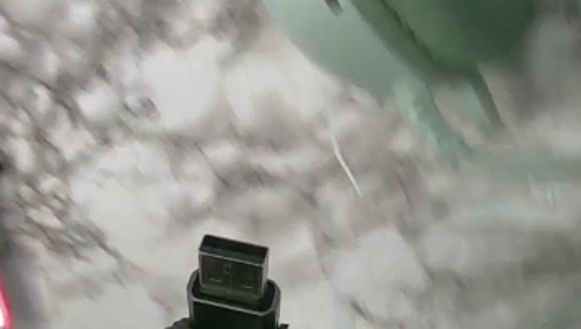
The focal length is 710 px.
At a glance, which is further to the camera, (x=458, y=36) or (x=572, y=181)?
(x=572, y=181)

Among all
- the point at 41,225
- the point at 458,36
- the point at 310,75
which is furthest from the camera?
the point at 41,225

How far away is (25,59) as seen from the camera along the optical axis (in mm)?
431

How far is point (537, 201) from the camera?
238mm

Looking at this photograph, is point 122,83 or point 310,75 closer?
point 310,75

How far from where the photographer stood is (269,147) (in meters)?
0.313

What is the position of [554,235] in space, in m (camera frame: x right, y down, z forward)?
(0.088, 0.024, 0.236)

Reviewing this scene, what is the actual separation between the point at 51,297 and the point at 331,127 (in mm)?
253

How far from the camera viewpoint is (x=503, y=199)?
24.6cm

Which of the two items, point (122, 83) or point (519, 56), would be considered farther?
point (122, 83)

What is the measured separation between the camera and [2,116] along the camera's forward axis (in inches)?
17.94

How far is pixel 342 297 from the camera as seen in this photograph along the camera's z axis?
0.294 m

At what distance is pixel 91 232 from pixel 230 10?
0.164m

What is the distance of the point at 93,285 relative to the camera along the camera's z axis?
414 mm

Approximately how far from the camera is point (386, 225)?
0.278 metres

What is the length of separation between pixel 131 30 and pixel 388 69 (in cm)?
21.1

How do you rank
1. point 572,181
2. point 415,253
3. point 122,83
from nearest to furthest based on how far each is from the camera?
point 572,181 < point 415,253 < point 122,83

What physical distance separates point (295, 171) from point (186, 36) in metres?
0.088

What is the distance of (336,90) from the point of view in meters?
0.287

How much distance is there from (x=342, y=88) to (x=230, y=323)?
17.0 centimetres

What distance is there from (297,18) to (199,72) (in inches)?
6.28

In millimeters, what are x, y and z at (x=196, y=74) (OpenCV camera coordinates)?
(-44, -41, 338)

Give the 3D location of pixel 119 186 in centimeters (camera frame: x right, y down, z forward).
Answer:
(-9.3, 1.3, 38.5)
